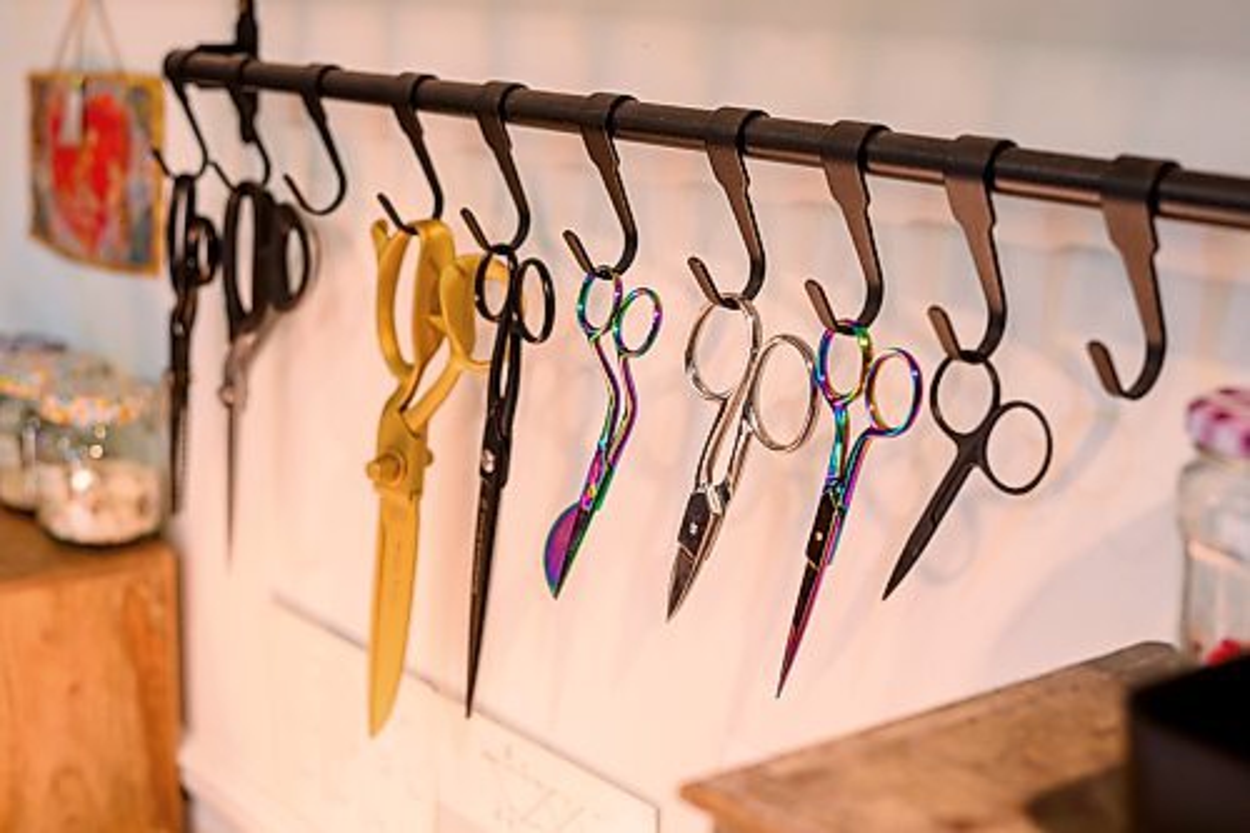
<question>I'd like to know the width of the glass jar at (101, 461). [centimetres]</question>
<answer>7.2 cm</answer>
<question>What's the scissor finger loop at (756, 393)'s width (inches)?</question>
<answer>1.2 in</answer>
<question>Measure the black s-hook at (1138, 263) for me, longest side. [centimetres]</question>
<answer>9.0 cm</answer>
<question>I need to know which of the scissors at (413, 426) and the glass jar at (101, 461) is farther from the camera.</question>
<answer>the glass jar</answer>
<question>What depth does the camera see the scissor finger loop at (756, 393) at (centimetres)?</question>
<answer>112.6 cm</answer>
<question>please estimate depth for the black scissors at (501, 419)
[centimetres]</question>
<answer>121.1 cm</answer>
